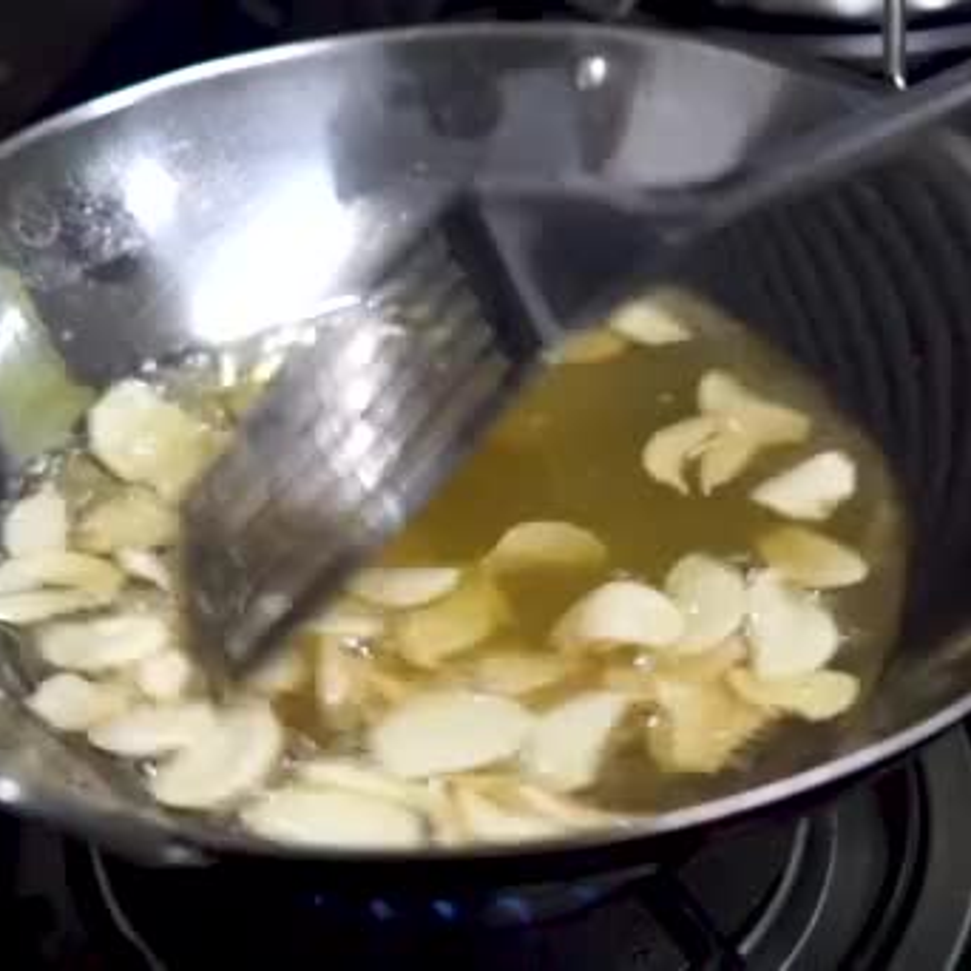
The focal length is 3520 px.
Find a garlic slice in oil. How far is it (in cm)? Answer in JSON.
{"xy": [450, 733], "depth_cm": 70.1}
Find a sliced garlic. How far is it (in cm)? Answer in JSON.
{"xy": [333, 819], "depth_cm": 67.7}
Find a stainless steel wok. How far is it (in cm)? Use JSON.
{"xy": [296, 231], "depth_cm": 81.5}
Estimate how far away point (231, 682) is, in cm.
72.1
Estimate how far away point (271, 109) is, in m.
0.80
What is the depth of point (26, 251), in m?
0.79
